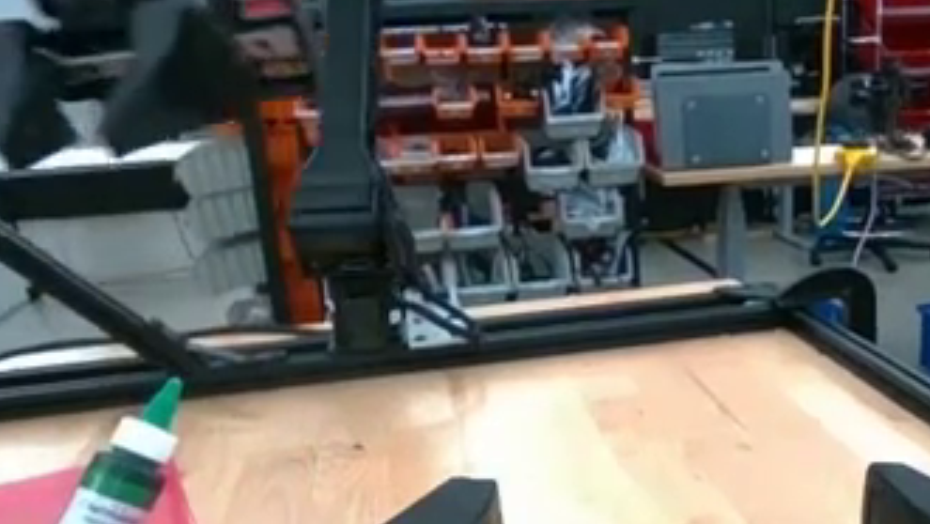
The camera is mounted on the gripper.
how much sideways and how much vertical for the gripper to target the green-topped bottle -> 0.231 m to the left and 0.162 m down.
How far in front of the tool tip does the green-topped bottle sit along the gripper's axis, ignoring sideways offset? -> 0.267 m.
